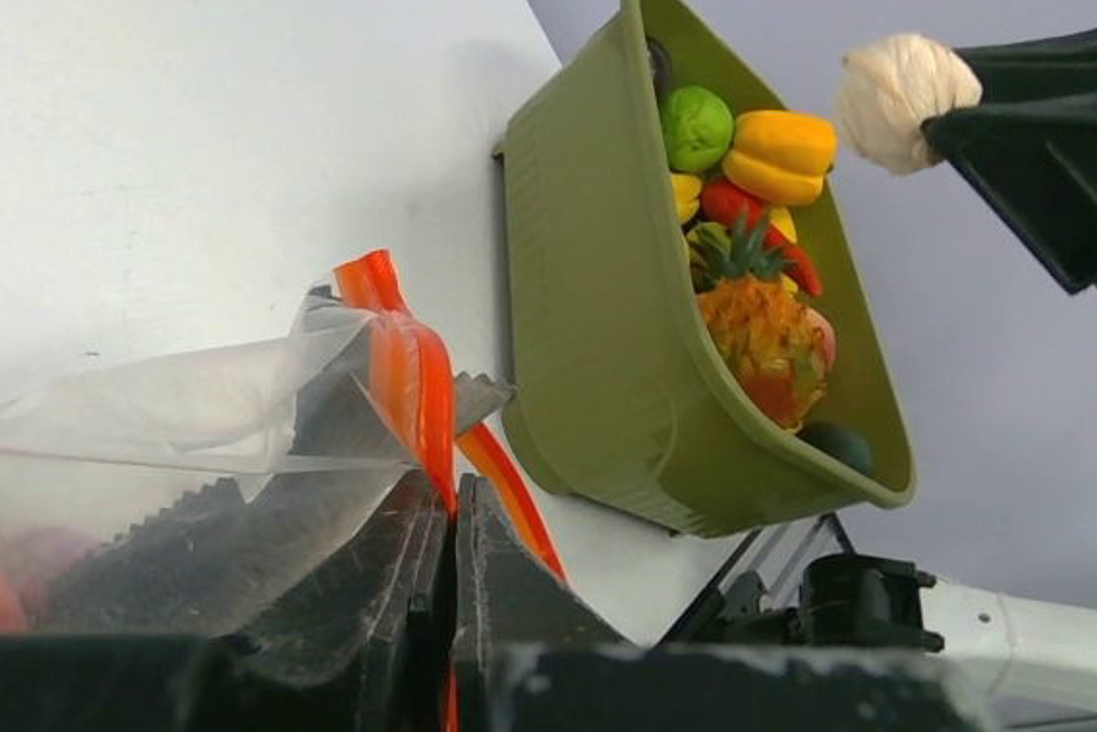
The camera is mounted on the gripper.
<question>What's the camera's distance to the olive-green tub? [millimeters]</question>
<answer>488</answer>
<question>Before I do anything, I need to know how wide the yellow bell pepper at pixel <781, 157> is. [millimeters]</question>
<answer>76</answer>
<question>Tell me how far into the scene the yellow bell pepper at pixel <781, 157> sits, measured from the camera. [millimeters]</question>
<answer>666</answer>
